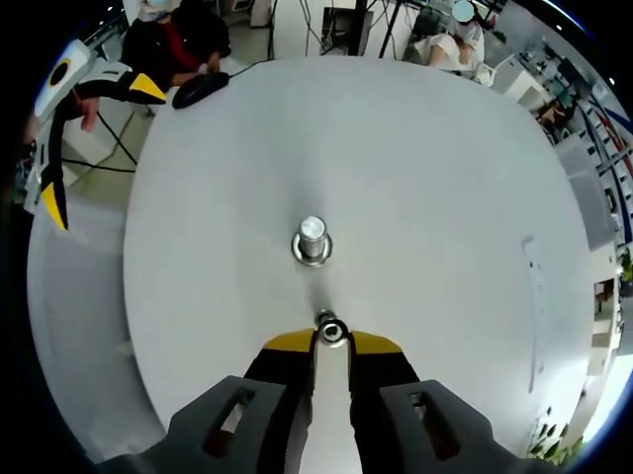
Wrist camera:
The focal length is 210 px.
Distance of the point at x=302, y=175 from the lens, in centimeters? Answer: 22.3 centimeters.
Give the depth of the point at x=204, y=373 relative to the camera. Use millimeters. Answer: 161 millimeters.
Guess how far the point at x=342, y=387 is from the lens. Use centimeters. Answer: 16.9 centimeters.
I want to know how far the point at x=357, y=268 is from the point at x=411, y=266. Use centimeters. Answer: 5.9 centimeters.
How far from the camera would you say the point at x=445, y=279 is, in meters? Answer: 0.201 meters.
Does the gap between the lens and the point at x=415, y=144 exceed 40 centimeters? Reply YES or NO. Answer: NO.
